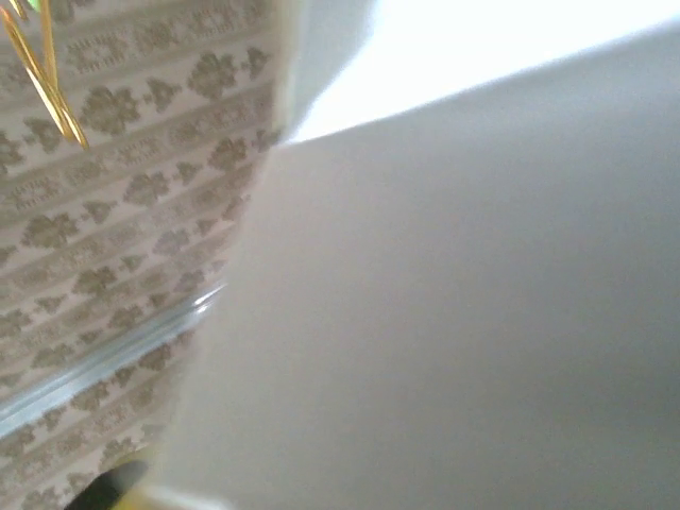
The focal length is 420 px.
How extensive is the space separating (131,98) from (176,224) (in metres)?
0.252

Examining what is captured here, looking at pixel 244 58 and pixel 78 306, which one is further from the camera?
pixel 78 306

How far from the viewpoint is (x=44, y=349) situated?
2.346 feet

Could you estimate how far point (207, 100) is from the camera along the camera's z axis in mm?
564

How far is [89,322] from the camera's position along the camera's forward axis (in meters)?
0.742

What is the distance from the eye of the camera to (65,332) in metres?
0.720

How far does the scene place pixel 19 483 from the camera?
0.718 meters

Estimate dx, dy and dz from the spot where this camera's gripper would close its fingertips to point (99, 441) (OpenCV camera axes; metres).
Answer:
(-0.455, 0.312, 0.671)

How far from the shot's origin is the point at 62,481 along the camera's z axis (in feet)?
2.380

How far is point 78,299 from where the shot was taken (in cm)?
68.2

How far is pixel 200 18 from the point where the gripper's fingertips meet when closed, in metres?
0.521

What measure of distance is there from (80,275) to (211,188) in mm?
247

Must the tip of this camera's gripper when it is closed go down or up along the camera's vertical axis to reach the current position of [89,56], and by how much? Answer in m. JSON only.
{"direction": "up", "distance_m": 0.246}

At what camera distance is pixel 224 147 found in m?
0.647

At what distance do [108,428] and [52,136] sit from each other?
22.31 inches

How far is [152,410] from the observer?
0.802 m

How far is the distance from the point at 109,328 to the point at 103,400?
14.2 centimetres

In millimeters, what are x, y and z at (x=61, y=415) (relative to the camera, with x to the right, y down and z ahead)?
(-536, 307, 779)

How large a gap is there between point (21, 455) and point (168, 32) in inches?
30.41

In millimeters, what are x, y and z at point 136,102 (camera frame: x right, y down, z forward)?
(-253, -187, 504)

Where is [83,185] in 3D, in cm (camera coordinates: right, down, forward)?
(-34.2, -9.1, 54.0)

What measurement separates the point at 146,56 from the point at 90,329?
20.61 inches

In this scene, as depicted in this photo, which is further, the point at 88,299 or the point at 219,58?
the point at 88,299

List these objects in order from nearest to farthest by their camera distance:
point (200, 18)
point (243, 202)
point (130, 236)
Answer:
1. point (200, 18)
2. point (130, 236)
3. point (243, 202)

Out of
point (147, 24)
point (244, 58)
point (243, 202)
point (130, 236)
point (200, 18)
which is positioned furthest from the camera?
point (243, 202)

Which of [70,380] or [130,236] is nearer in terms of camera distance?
[130,236]
